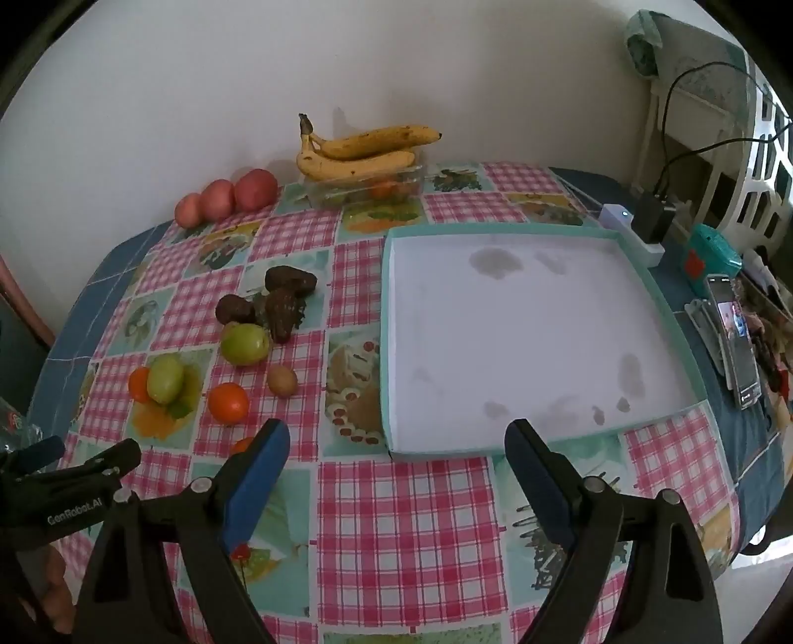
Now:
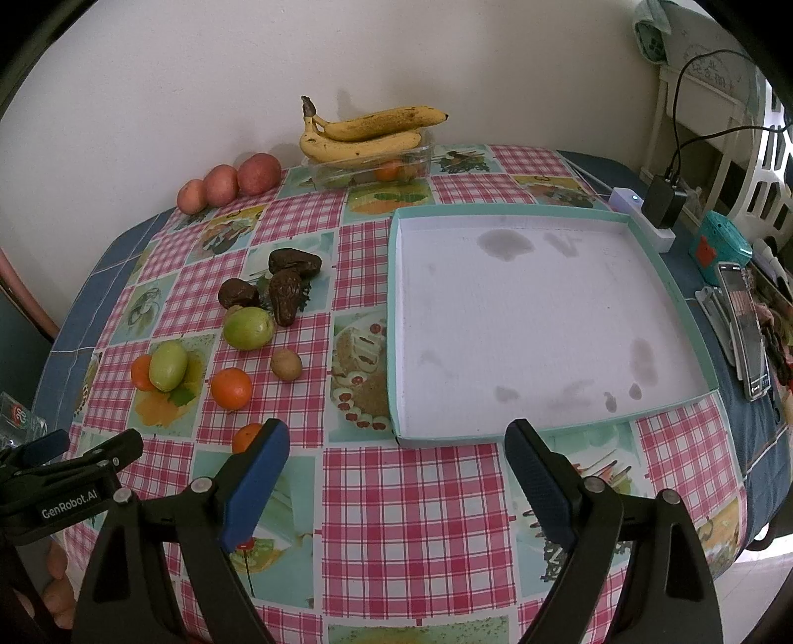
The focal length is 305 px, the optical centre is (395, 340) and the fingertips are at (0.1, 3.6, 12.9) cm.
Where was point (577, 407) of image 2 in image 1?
[565, 421]
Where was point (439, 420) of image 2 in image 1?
[430, 435]
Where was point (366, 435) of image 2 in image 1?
[359, 449]
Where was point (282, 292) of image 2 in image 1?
[278, 310]
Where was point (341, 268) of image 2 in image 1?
[336, 286]
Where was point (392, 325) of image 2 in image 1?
[385, 342]
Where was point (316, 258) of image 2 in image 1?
[311, 276]
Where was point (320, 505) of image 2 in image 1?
[315, 516]
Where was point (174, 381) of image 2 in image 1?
[171, 394]
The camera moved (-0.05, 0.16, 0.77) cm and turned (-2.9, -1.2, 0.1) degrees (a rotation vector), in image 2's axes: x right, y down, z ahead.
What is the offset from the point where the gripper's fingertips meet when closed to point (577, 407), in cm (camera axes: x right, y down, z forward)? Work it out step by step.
In image 1: (565, 421)
Lens distortion: too large to triangulate
Depth ~ 19.6 cm
Right of the camera ~ 13.7 cm
Down from the camera ~ 5.0 cm
Offset = (right, down, depth) - fingertips = (13.7, 5.0, 19.6) - (0.1, 3.6, 12.9) = (13.6, 1.4, 6.7) cm
Between the fingers? no
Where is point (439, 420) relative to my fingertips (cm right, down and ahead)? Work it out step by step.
In image 1: (430, 435)
Lens distortion: small
Corrected for the turn = (430, 435) rotated by (2.9, 1.2, -0.1) degrees = (436, 418)
Shift in x = 436 - 439 = -3 px, too small to triangulate
Depth ~ 20.6 cm
Right of the camera ~ 3.1 cm
Down from the camera ~ 5.6 cm
Offset = (right, down, depth) - fingertips = (3.1, 5.6, 20.6) - (0.1, 3.6, 12.9) = (3.0, 2.0, 7.7) cm
Between the fingers? no
